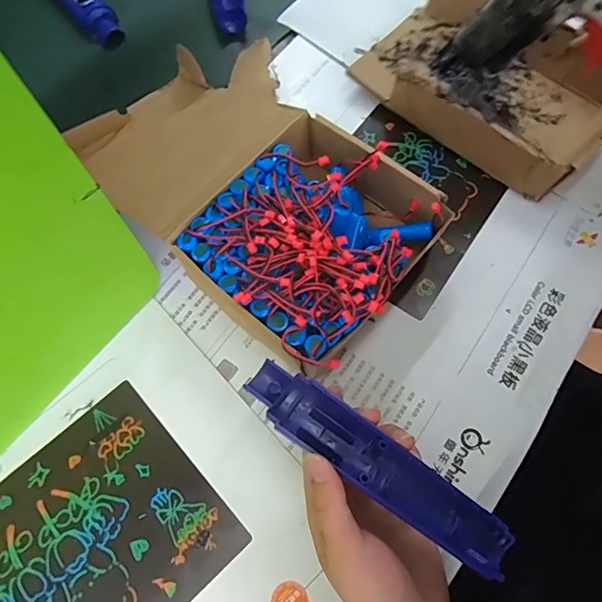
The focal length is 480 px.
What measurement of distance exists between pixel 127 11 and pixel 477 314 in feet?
1.615

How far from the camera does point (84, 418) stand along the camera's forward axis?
1.133 feet

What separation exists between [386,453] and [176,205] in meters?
0.228

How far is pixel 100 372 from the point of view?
359mm

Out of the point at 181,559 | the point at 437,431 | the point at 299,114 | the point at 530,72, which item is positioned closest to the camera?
the point at 181,559

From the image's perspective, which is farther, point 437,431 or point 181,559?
point 437,431

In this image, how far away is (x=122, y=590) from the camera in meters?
0.302

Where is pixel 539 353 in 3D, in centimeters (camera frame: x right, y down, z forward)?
(17.8, 3.9, 35.9)

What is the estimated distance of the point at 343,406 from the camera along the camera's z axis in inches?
11.43

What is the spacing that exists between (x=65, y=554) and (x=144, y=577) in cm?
5.5

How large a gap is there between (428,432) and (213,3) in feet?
1.570

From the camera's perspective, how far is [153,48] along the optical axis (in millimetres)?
533

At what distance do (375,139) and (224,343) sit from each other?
23.5 centimetres

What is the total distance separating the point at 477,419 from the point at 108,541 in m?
0.263

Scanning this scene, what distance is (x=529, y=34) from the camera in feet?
1.214

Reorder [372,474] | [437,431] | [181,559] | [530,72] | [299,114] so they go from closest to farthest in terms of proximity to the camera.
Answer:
[372,474], [181,559], [437,431], [299,114], [530,72]

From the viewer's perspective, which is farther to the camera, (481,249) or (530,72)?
(530,72)

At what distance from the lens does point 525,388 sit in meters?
0.350

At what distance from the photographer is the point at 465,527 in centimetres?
26.7

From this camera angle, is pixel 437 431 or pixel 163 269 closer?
pixel 437 431

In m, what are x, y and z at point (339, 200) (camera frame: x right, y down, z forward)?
(0.028, -0.075, 0.356)

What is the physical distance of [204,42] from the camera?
1.676 ft

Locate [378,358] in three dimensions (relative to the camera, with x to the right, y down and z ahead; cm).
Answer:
(5.8, 4.3, 36.3)
